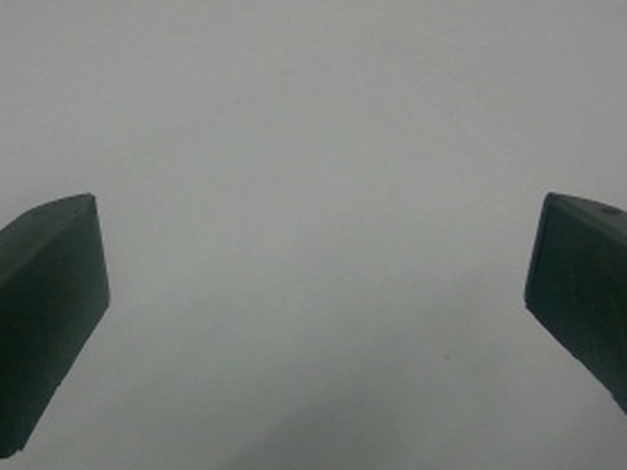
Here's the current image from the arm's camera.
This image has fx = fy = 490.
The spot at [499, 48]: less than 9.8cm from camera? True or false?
false
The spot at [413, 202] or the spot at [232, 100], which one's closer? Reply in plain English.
It's the spot at [413, 202].
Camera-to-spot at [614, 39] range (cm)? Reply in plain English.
It's 24.0cm away.
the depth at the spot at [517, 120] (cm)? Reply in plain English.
20.3cm, roughly.
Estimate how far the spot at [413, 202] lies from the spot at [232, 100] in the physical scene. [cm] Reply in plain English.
~10.0cm
